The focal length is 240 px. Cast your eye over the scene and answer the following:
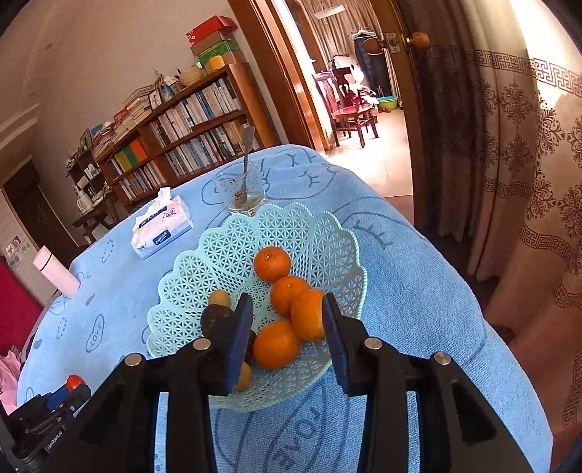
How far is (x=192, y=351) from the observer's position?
7.1 cm

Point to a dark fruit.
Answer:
(215, 319)

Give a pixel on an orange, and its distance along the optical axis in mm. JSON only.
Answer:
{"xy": [307, 315], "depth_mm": 162}

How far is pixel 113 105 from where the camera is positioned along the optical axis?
4.193ft

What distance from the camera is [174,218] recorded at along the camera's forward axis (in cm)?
39.2

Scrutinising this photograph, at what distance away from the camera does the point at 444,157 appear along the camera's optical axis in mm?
769

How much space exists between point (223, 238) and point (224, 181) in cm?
10.3

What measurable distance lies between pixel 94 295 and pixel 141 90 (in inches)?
54.64

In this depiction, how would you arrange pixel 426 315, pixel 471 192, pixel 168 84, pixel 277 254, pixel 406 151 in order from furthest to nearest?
pixel 406 151 > pixel 168 84 > pixel 471 192 > pixel 277 254 > pixel 426 315

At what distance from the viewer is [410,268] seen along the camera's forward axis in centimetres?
18.0

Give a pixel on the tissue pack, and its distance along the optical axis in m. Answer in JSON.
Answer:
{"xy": [161, 227], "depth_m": 0.386}

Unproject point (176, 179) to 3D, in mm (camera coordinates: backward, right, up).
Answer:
(-1531, -829, 421)

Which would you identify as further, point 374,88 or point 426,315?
point 374,88

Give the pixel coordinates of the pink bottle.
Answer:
[56, 273]

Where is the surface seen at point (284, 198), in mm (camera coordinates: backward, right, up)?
(-374, -11, 61)

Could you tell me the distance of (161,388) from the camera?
61 mm

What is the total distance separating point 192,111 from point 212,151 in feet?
0.97

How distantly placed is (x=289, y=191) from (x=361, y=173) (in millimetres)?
1816

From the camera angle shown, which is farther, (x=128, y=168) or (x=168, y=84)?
(x=128, y=168)

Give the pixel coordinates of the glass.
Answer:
(242, 190)

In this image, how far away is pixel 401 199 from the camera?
5.080 feet

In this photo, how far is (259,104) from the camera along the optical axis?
114.5 cm
